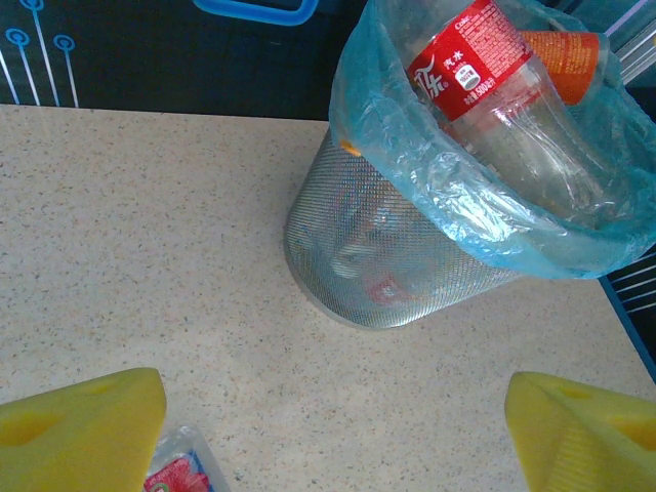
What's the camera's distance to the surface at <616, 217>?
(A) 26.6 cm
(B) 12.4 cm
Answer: A
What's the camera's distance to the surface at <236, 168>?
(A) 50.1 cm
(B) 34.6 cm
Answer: A
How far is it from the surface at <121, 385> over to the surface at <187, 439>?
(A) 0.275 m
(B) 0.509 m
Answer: A
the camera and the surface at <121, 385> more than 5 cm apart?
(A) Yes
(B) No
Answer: A
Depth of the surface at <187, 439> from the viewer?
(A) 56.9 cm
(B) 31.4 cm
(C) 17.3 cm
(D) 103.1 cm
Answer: B
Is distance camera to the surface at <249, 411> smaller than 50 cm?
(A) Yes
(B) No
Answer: A
